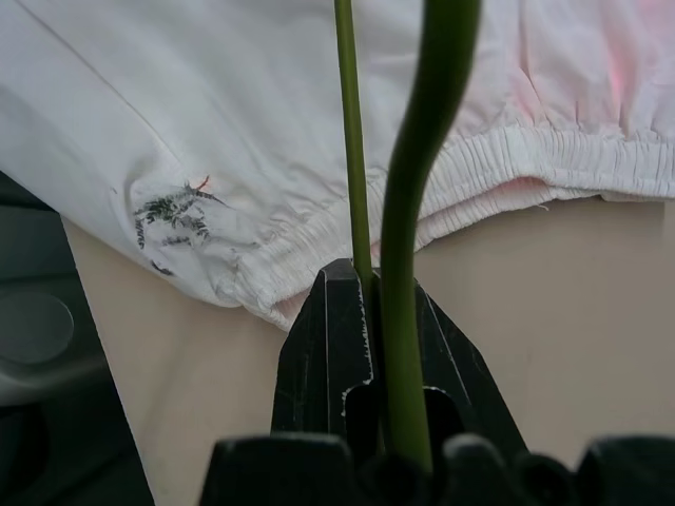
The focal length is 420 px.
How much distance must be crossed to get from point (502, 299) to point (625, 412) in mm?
82

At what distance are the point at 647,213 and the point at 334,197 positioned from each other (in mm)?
164

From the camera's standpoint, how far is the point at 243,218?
175 mm

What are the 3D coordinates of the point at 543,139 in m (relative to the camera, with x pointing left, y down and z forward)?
(-0.098, -0.053, 0.199)

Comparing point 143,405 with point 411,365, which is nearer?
point 411,365

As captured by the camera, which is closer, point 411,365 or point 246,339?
point 411,365

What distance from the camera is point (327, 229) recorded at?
0.595ft

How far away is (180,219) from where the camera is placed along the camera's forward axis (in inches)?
6.81

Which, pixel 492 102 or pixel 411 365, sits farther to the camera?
pixel 492 102

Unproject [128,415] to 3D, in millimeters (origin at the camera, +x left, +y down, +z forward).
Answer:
(89, 70, 176)

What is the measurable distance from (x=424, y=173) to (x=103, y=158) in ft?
0.542

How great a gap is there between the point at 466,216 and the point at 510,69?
76 millimetres

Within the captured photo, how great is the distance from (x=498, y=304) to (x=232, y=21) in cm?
18.3

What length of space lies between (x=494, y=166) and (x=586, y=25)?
3.89 inches

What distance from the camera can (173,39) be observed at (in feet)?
0.626

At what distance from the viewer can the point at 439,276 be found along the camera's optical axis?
0.198 metres

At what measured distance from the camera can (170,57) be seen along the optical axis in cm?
19.0

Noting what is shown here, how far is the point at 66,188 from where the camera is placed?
0.177m

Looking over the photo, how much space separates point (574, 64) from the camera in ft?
0.689

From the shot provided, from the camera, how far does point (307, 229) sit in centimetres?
17.9

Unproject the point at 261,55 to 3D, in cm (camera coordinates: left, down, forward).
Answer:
(3.5, -9.1, 19.4)
